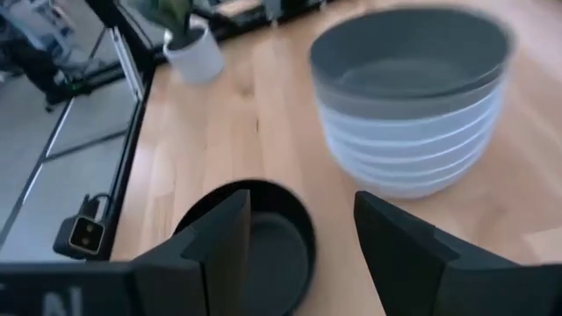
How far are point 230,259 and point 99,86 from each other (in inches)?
29.80

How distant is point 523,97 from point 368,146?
245mm

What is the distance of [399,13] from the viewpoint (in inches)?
11.09

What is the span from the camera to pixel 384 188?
0.29 metres

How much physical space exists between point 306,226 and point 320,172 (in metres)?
0.09

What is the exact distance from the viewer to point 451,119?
0.717 feet

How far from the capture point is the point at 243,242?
0.288 ft

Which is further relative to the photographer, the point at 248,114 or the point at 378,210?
the point at 248,114

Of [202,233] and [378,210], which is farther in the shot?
[378,210]

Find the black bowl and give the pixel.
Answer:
(255, 237)

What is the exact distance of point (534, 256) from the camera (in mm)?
246

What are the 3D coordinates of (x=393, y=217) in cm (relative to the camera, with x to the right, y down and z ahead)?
(3.3, 1.7, 8.2)

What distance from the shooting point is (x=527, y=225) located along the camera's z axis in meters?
0.26

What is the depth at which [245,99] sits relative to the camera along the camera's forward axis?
0.51m

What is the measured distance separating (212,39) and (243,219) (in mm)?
547

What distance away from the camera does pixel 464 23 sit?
0.827 ft

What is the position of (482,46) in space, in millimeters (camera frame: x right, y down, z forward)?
(175, -97, 245)

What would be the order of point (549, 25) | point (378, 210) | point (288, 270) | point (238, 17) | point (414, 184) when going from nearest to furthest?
point (378, 210) → point (414, 184) → point (288, 270) → point (549, 25) → point (238, 17)
